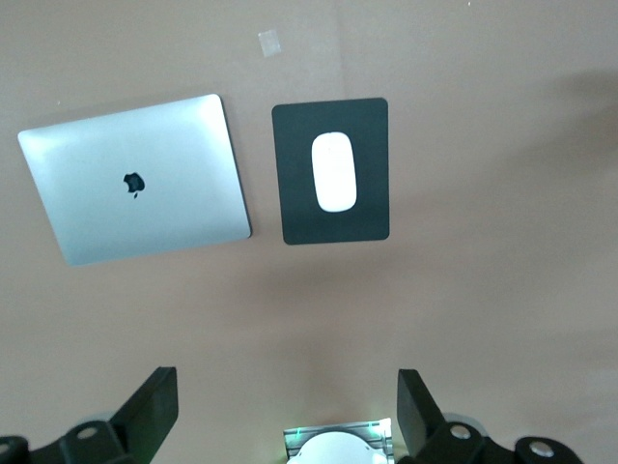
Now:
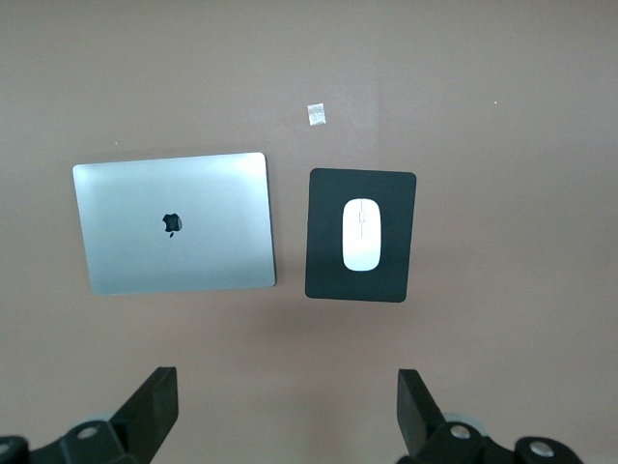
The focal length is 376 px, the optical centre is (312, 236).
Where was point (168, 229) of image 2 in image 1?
[131, 190]
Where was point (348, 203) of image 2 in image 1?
[316, 139]
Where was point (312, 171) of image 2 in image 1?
[273, 109]
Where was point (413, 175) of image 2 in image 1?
[384, 100]
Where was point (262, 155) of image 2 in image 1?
[217, 97]
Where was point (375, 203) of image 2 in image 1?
[345, 136]
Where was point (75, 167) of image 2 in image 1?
[21, 134]
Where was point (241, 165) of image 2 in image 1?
[196, 111]
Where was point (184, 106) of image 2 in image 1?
[124, 52]
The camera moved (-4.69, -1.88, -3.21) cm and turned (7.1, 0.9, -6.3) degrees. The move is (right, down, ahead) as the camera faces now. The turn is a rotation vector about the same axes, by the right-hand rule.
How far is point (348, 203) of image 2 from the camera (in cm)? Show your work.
In image 1: (316, 139)
Lens distortion: small
With the camera's turn undone = (316, 139) rotated by (-7.1, -0.9, 6.3) degrees = (318, 188)
Shift in x = 318 - 348 = -30 px
Pixels from centre = 318 - 312 = 6 px
Depth = (focal length * move right - pixels from centre * move ahead) / shift = (376 * (-4.69) - 6 * (-3.21)) / (-30) = (-1763.44 - (-19.26)) / (-30) = -1744.18 / (-30) = 58.1 cm
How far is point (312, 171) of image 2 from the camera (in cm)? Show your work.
In image 1: (273, 109)
Lens distortion: small
With the camera's turn undone = (273, 109) rotated by (-7.1, -0.9, 6.3) degrees = (280, 155)
Shift in x = 280 - 312 = -32 px
Pixels from centre = 280 - 312 = -32 px
Depth = (focal length * move right - pixels from centre * move ahead) / shift = (376 * (-4.69) - (-32) * (-3.21)) / (-32) = (-1763.44 - 102.72) / (-32) = -1866.16 / (-32) = 58.3 cm
